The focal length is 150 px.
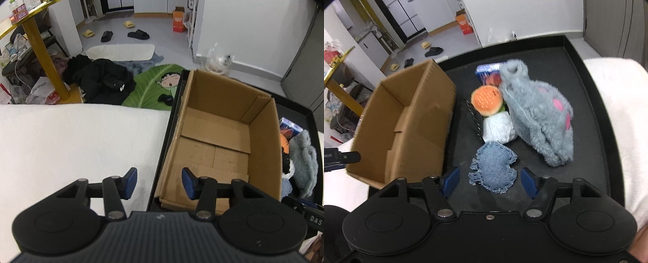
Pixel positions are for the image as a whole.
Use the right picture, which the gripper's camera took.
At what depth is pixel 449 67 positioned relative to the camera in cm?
30.8

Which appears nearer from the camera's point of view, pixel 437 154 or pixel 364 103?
pixel 437 154

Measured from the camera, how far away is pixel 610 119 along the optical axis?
0.470 feet

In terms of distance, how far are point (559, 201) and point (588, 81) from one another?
0.18 meters

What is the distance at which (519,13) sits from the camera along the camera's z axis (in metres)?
0.79

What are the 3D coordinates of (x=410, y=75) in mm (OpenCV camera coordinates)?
(-139, -100, 222)

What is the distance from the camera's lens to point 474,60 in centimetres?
29.5

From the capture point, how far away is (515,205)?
163 millimetres

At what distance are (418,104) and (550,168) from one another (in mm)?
178

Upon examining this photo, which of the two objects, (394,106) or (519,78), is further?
(394,106)

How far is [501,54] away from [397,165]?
272 millimetres

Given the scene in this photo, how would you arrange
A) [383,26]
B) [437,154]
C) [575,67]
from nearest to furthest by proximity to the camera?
[437,154] → [575,67] → [383,26]

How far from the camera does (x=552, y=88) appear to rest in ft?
0.56

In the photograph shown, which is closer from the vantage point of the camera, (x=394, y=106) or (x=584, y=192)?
(x=584, y=192)

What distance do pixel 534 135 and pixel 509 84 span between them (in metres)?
0.06

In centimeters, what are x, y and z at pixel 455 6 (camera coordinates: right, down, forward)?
(-47.4, -169.5, 144.7)

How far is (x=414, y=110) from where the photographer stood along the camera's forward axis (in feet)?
0.53

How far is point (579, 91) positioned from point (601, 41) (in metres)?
1.04

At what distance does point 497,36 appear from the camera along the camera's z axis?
2.854ft

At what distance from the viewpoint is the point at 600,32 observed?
677 millimetres

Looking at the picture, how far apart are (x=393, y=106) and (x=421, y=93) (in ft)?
0.50

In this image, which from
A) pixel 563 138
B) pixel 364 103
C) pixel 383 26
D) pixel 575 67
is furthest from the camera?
pixel 383 26

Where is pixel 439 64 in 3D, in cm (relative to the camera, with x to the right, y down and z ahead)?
(-11.6, -15.5, 30.3)
